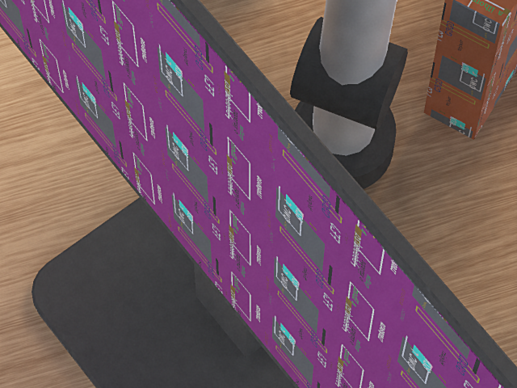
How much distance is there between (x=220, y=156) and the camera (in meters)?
1.018

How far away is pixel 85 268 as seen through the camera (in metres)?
1.356

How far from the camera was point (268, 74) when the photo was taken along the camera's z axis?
1.423m

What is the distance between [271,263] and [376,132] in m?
0.319

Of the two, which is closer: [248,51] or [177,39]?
[177,39]

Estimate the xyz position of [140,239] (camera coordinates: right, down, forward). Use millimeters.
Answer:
(-80, 31, 1364)

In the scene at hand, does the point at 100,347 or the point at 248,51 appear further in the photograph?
the point at 248,51

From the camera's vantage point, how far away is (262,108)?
0.902 metres

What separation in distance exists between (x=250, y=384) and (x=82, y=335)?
11.8cm

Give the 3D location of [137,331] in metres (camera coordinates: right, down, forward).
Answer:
(-0.081, 0.092, 1.339)

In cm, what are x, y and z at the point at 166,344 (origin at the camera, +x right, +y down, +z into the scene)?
(-6.1, 10.1, 133.5)

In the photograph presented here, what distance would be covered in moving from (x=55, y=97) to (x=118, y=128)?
0.790 ft

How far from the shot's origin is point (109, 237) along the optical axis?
1364 mm

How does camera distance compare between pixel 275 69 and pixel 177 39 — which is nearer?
pixel 177 39

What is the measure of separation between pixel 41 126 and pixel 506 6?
354 millimetres

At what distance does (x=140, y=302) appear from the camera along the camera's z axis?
1.346 m

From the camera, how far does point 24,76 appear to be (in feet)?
4.665

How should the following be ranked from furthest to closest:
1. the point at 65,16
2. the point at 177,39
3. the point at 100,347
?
the point at 100,347 → the point at 65,16 → the point at 177,39

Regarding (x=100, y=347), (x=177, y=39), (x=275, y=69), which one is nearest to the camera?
(x=177, y=39)

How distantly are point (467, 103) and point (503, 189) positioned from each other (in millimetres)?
71

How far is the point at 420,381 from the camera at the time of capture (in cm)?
95.7

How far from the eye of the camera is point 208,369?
4.358 feet

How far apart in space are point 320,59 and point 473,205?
0.187m
